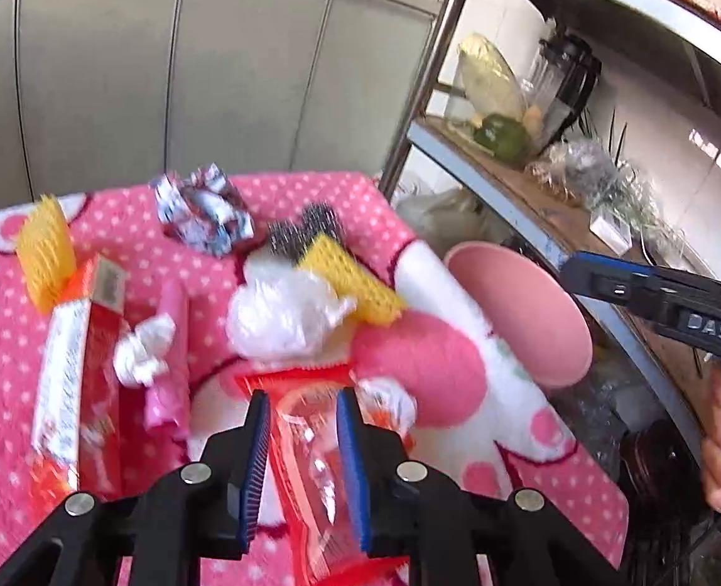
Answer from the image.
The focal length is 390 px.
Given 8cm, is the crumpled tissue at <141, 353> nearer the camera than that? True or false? false
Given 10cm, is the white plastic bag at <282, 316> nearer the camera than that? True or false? false
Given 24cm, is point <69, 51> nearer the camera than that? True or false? false
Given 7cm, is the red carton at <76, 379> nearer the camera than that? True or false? false
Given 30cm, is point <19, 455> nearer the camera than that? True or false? true
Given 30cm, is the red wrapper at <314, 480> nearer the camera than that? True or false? true
